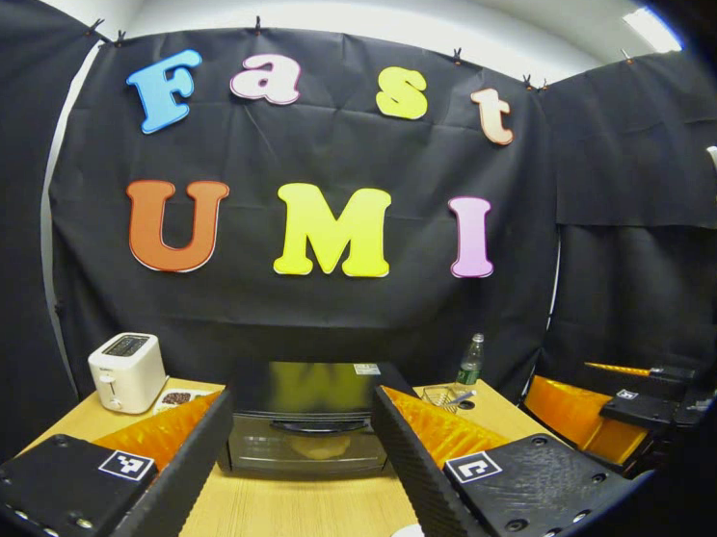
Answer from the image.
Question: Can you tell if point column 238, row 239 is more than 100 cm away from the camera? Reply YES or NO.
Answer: NO

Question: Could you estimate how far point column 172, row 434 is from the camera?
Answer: 8.4 cm

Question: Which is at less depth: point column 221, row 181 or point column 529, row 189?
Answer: point column 221, row 181

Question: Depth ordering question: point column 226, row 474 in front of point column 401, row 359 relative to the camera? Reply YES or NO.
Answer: YES

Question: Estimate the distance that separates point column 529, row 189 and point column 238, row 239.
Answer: 87.3 cm

